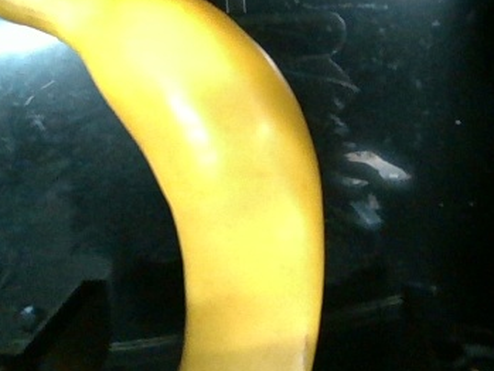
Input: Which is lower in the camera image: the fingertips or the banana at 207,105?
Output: the fingertips
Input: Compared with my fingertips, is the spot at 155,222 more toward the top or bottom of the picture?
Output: top
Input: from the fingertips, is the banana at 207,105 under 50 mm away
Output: no
